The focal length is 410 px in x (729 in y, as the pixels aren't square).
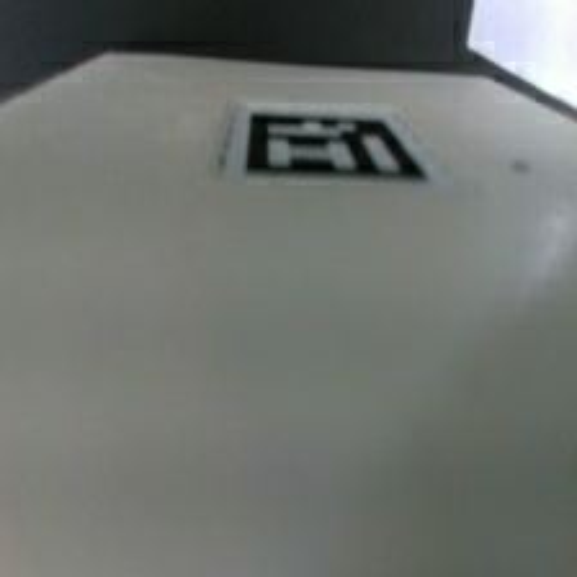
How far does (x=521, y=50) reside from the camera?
0.324 feet

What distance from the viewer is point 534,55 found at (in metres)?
0.099
